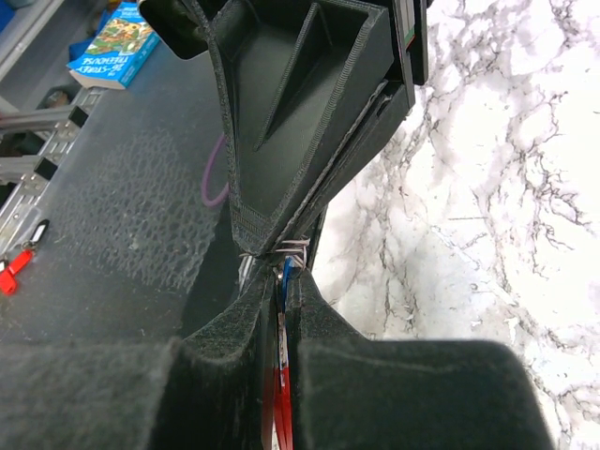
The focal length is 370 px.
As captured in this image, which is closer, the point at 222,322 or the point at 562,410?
the point at 222,322

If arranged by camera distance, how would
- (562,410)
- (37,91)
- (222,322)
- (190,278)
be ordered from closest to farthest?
1. (222,322)
2. (562,410)
3. (190,278)
4. (37,91)

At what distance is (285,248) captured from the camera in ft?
0.379

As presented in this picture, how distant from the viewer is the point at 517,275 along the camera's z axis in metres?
0.297

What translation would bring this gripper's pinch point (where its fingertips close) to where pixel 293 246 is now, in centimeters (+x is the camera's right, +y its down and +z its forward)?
(0.4, -1.2, -3.2)

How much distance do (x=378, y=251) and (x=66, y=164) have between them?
57.2cm

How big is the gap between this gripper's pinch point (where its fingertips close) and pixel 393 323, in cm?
19.6

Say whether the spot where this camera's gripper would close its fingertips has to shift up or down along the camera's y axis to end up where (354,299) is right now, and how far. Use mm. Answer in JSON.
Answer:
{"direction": "down", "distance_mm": 48}

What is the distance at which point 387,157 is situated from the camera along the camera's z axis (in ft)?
1.307

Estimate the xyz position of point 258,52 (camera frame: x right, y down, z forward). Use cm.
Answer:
(-1.5, -6.0, 12.7)

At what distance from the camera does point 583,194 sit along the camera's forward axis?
0.308m

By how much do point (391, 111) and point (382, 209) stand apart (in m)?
0.252

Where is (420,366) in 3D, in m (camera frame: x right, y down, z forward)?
(0.011, 0.013, 0.033)

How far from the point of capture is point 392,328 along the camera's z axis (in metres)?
0.312

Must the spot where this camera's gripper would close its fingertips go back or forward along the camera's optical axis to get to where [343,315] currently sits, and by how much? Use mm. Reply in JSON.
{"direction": "forward", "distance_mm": 184}

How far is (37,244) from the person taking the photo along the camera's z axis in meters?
0.550

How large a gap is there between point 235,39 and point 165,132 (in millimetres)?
482

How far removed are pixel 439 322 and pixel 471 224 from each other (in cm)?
9.5

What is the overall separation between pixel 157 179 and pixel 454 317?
41.7 centimetres

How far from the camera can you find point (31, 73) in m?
2.071

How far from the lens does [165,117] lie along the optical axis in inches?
23.00

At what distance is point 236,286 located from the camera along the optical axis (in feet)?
1.264

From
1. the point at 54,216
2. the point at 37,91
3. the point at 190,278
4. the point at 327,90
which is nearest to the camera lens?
the point at 327,90

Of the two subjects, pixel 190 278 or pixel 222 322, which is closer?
pixel 222 322

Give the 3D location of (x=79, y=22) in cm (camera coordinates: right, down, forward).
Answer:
(-135.4, -124.5, 221.8)

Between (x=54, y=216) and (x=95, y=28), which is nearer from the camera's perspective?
(x=54, y=216)
